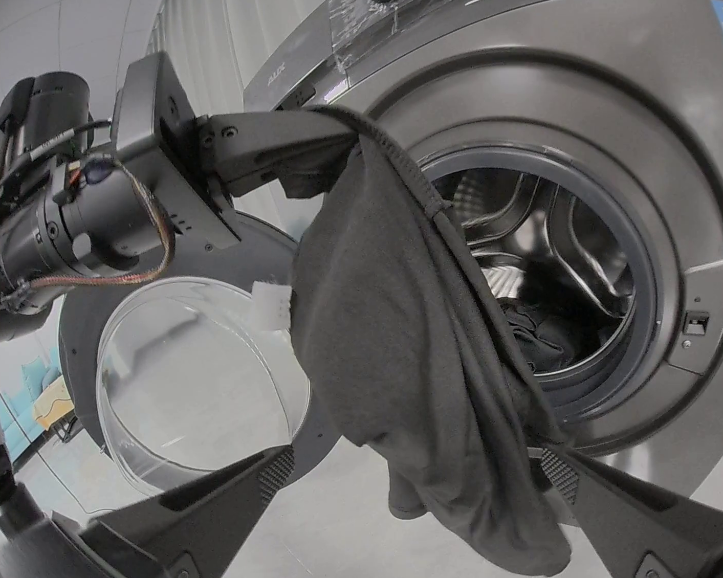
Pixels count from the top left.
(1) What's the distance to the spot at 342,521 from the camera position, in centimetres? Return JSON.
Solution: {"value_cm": 49.0}
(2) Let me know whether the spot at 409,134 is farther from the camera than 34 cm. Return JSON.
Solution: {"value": false}
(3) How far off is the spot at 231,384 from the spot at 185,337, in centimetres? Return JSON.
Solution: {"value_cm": 8.3}
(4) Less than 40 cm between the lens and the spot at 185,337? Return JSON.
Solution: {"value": true}
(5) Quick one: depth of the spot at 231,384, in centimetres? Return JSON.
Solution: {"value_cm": 32.2}
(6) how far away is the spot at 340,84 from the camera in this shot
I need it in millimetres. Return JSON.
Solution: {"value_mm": 238}
